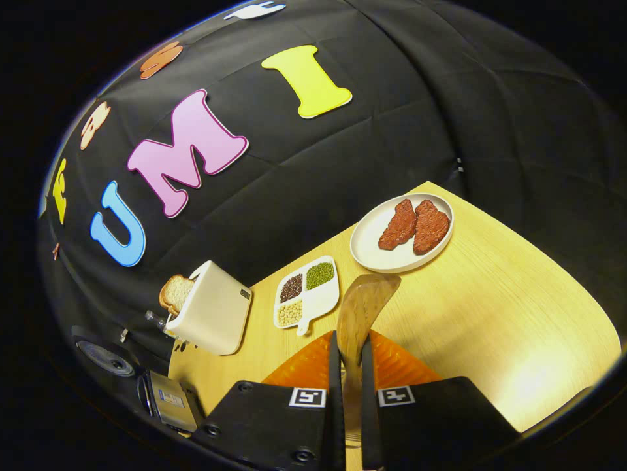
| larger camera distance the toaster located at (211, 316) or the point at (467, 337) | The toaster located at (211, 316). |
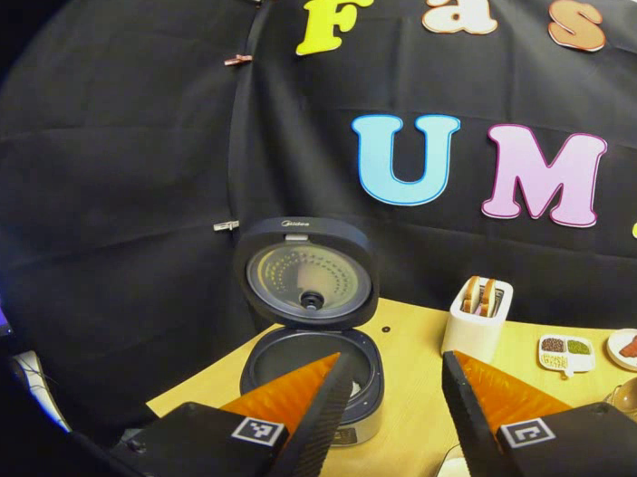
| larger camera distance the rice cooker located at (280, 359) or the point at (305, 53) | The point at (305, 53). |
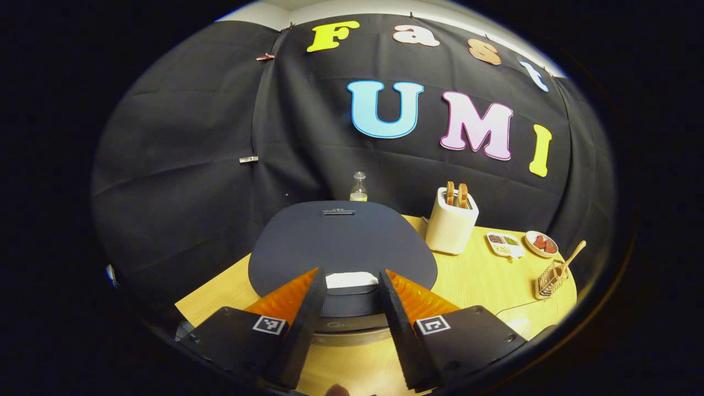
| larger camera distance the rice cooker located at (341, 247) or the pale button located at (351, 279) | The rice cooker. |
